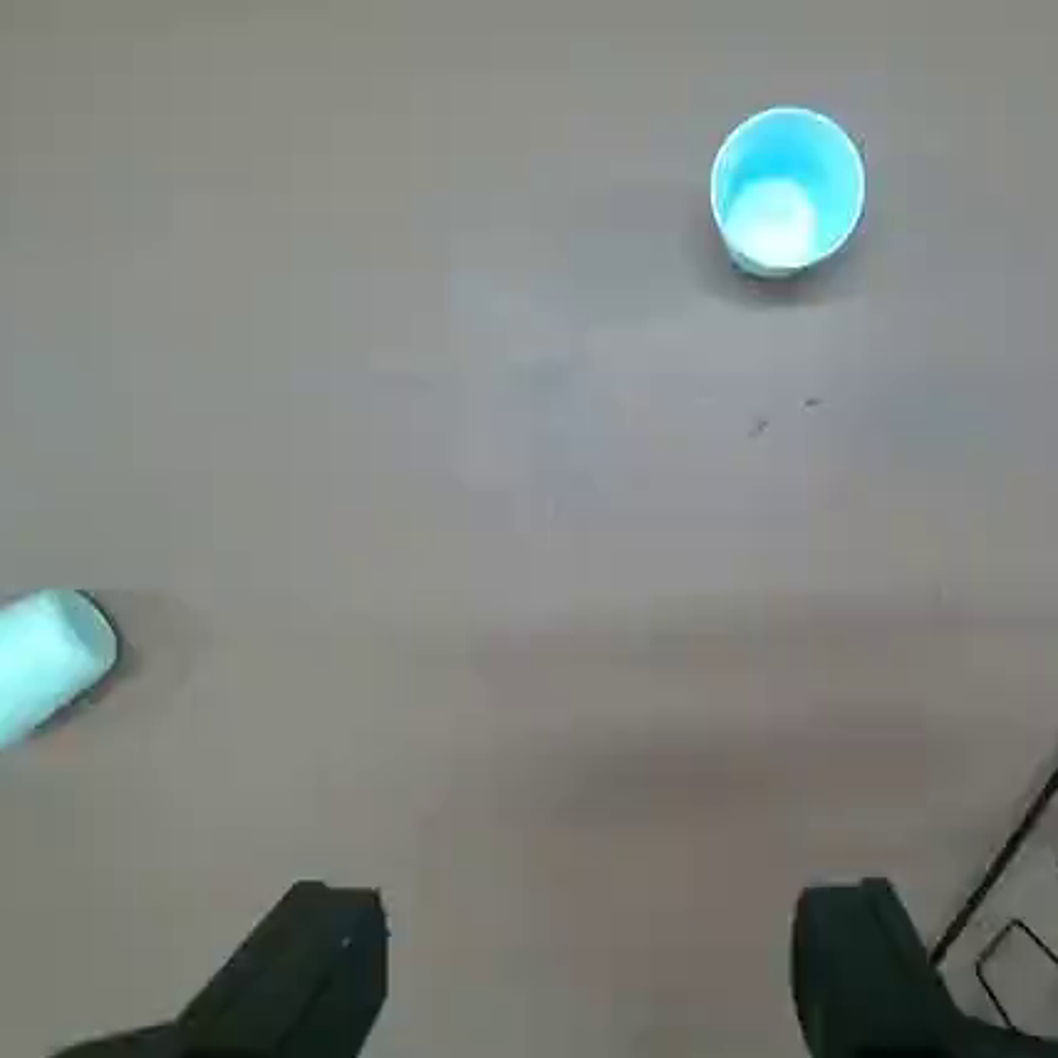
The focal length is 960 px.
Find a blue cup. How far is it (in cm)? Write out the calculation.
Pixel: (784, 189)
Opposite edges: (712, 192), (865, 192)
Apparent size = 865 - 712 = 153 px
Actual size ≈ 8.1 cm
Distance = focal length * actual size / apparent size = 960 * 8.1 / 153 = 50.8 cm
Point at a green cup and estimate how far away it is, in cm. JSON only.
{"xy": [8, 667], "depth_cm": 53.4}
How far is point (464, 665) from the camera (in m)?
0.588
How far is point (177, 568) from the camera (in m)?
0.582
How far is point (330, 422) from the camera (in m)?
0.569
